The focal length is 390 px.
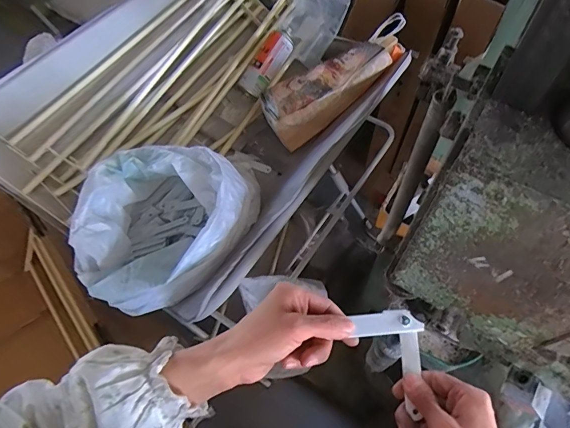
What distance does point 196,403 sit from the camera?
347mm

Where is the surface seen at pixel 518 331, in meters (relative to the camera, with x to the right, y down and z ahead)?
(0.118, 0.060, 0.188)

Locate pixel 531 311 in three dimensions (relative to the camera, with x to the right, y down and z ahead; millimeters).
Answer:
(111, 44, 167)

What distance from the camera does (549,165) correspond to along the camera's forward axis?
0.395 ft

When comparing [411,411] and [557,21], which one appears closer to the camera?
[557,21]

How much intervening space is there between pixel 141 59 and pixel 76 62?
13.3cm

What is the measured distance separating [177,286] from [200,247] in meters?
0.086

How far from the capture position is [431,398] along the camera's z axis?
33.1 centimetres

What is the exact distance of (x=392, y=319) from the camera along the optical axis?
1.181 feet

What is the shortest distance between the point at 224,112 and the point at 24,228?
0.762 m

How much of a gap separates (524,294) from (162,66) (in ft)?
3.052

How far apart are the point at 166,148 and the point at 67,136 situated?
1.057ft

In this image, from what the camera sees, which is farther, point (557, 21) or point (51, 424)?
point (51, 424)

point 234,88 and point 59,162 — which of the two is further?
point 234,88

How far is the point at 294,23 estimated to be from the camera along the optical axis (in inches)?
39.26

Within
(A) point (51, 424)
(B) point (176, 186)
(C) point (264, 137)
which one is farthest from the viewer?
(C) point (264, 137)

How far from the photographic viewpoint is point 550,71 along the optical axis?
0.386ft

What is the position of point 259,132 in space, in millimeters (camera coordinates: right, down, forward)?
(-59, -195, 942)

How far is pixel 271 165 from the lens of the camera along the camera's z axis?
0.917 metres

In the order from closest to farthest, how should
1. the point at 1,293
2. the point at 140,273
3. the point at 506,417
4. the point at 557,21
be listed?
the point at 557,21 → the point at 140,273 → the point at 506,417 → the point at 1,293

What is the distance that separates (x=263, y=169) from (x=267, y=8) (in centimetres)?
49.9

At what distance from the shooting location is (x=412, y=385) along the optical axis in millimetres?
350

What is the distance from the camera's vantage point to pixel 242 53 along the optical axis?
3.194ft
